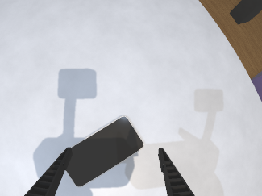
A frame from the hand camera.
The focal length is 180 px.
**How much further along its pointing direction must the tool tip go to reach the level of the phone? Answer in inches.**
3.8

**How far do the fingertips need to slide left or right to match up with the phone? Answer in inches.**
1.2 left

